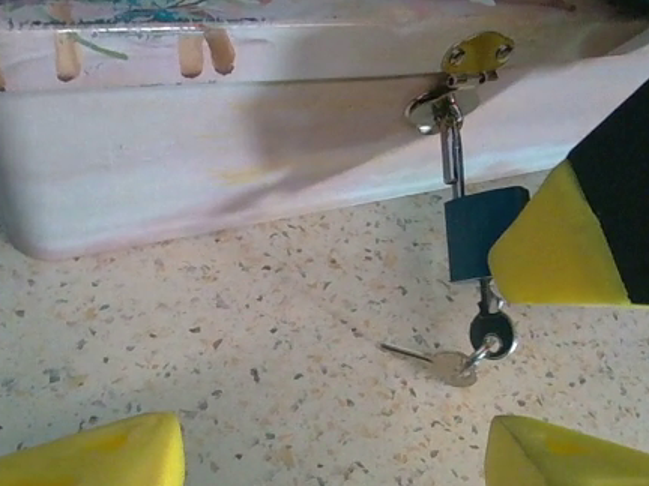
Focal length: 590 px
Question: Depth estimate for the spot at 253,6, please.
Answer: The camera is 12.0 cm from the spot at 253,6.

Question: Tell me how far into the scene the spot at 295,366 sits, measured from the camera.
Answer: Close to 17.5 cm.

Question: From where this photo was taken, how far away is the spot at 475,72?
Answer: Its depth is about 15.5 cm.

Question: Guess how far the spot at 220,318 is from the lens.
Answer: That's 17.7 cm.

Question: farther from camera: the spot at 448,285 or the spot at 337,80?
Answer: The spot at 448,285 is the more distant one.

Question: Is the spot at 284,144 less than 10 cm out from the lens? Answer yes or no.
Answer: no

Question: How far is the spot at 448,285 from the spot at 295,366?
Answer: It's about 6.4 cm.

